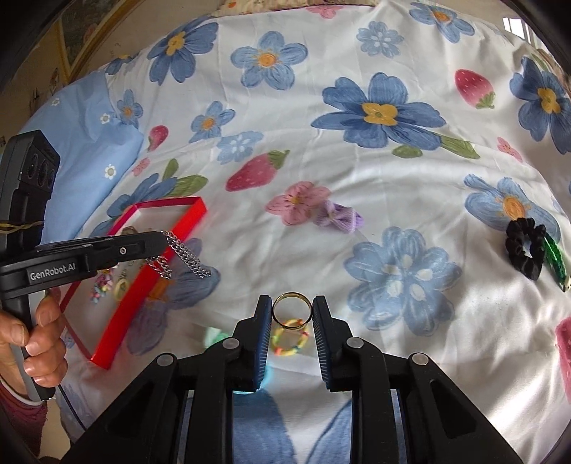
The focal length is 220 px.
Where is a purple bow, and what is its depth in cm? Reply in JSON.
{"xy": [343, 218], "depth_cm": 21.2}
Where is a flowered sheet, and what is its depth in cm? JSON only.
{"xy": [423, 120], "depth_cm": 33.4}
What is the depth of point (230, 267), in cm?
22.8
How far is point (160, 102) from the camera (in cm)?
49.2
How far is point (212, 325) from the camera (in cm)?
17.7
